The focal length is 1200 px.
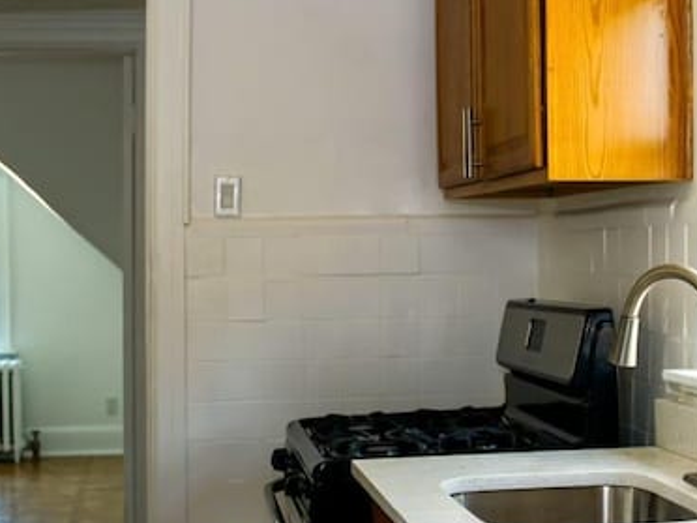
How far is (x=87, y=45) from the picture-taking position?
3638 millimetres

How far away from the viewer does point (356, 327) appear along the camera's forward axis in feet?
10.1

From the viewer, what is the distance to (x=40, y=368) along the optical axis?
8064 millimetres

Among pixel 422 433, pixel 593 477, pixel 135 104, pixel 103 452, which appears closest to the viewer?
pixel 593 477

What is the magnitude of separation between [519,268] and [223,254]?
0.77 m

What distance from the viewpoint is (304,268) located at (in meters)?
3.06

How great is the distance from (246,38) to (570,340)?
47.3 inches

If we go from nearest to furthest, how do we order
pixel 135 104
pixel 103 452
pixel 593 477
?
pixel 593 477
pixel 135 104
pixel 103 452

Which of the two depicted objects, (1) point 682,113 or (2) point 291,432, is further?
(2) point 291,432

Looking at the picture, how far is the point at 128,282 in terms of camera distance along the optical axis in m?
4.04

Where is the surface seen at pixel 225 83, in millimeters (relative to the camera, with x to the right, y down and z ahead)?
(-308, -447, 3043)

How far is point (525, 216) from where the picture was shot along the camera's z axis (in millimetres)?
3125

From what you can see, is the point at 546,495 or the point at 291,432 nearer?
the point at 546,495

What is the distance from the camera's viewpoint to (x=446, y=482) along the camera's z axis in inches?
79.1

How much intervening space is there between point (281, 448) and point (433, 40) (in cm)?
111

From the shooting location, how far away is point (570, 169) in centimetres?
218

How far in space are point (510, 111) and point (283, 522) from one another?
1047mm

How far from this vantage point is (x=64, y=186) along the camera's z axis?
504 cm

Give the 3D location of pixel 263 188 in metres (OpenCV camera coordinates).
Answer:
(-0.21, -0.18, 3.05)

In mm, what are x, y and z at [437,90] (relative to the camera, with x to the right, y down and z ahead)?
(227, -435, 3059)

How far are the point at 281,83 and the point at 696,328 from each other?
1304mm

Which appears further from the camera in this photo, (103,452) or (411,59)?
(103,452)

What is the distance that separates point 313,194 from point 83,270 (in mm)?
5344
